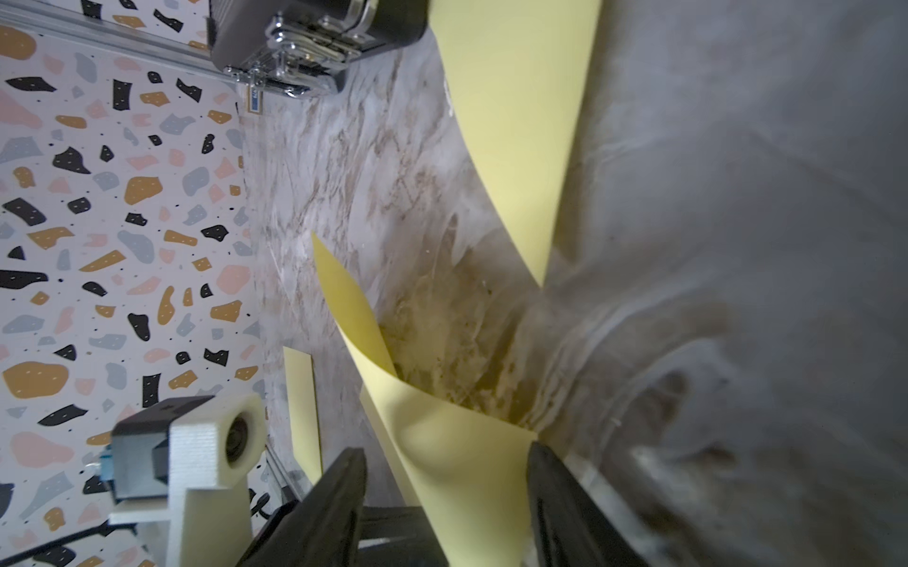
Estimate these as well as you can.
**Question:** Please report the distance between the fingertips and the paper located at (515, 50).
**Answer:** About 12.2 centimeters

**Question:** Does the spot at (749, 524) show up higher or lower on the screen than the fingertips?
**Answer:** Lower

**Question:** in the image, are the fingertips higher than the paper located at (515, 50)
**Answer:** No

